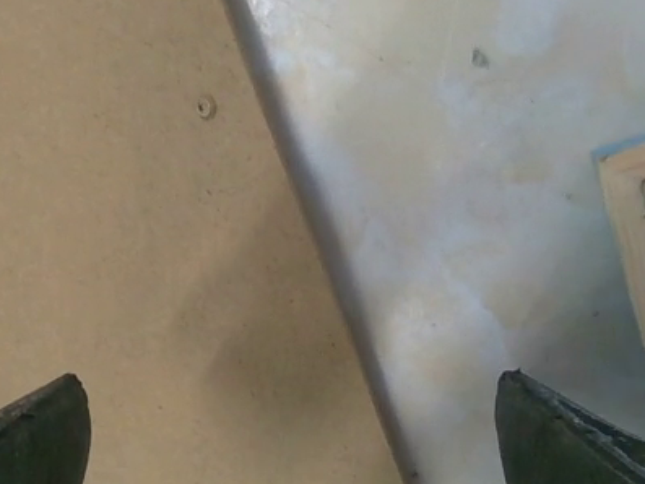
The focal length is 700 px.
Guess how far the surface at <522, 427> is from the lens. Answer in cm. 12.8
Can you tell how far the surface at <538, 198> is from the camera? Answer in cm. 14.2
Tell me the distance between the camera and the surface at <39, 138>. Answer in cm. 17.9
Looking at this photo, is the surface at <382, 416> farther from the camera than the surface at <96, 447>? No
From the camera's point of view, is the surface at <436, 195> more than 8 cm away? Yes
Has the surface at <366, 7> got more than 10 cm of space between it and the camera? Yes
